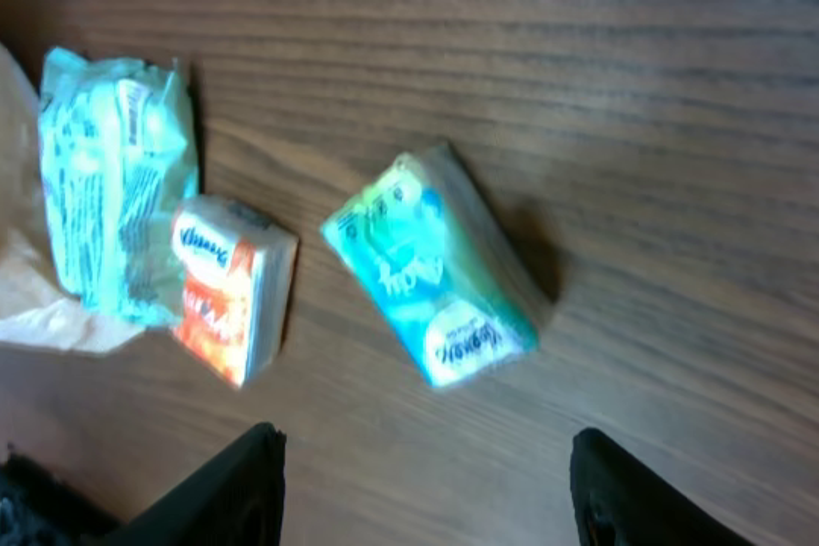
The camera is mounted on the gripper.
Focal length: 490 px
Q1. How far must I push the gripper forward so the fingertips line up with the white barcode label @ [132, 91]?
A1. 13.9cm.

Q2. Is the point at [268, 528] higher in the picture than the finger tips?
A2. No.

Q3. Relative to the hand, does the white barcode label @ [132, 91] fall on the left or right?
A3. Left.

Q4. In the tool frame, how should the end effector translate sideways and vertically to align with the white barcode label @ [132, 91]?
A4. Left: 12.6cm, up: 5.5cm.

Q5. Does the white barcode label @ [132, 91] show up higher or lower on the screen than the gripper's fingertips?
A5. Higher.

